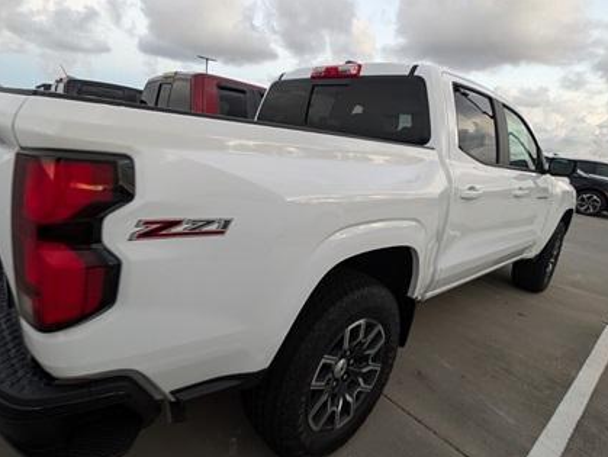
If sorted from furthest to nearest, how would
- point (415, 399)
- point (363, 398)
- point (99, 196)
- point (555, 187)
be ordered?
point (555, 187)
point (415, 399)
point (363, 398)
point (99, 196)

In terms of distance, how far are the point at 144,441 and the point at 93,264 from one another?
54.6 inches

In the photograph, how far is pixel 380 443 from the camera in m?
2.30

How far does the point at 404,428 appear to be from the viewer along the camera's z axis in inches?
95.6

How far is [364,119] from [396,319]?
1352 millimetres

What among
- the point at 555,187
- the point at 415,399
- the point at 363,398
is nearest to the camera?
the point at 363,398

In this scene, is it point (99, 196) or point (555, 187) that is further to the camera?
point (555, 187)

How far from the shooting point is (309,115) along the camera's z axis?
123 inches

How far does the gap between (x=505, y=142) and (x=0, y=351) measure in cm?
344

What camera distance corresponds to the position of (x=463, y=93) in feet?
9.22

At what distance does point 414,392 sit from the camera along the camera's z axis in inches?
109

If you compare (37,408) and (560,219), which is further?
(560,219)

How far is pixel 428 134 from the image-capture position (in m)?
2.46

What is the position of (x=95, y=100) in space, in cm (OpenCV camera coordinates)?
(-62, -38, 115)

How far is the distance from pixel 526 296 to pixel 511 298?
0.25 meters

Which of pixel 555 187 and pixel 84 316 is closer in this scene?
pixel 84 316

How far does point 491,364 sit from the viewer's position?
10.7 feet

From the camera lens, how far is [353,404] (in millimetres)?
2170

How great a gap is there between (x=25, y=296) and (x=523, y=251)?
13.7 feet

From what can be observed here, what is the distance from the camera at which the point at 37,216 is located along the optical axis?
3.43ft

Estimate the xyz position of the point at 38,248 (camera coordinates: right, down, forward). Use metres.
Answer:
(-0.72, 0.05, 1.07)

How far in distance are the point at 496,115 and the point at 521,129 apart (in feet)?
2.59

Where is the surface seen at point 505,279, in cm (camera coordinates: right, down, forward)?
(253, 62, 545)
